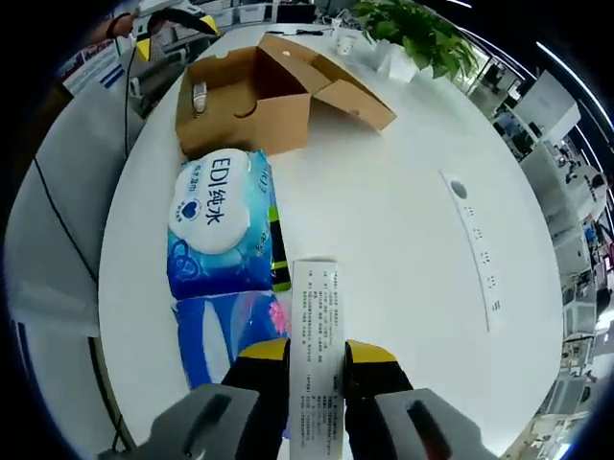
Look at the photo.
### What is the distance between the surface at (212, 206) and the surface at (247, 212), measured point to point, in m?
0.030 m

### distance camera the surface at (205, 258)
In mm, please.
136 mm

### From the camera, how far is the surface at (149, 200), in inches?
8.0 in

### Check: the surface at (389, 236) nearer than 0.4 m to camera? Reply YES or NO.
YES

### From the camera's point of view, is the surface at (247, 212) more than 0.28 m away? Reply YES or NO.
NO

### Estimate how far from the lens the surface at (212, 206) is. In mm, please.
144 mm

